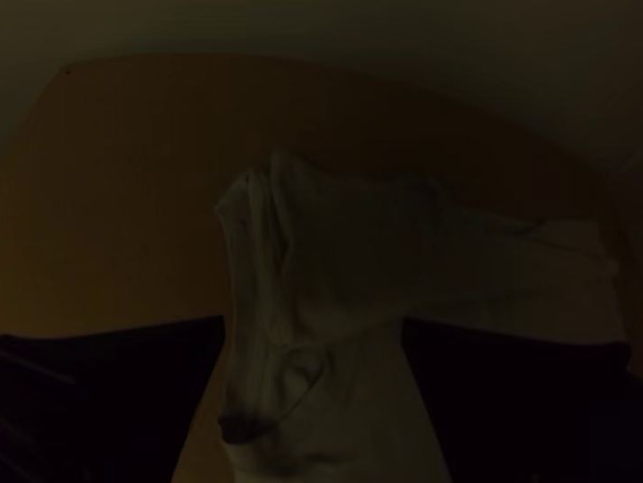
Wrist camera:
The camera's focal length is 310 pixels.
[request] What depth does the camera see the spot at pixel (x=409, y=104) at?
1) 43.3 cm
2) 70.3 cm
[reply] 1) 43.3 cm
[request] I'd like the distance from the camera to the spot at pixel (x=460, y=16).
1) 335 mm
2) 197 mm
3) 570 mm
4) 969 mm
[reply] 1) 335 mm
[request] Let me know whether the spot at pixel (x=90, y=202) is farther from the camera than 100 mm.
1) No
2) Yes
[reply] 2) Yes
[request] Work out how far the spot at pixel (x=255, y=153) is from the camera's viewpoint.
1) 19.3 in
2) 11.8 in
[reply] 2) 11.8 in
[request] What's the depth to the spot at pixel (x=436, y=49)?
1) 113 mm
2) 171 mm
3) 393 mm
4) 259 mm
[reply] 3) 393 mm
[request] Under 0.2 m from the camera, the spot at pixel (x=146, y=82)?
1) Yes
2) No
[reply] 2) No
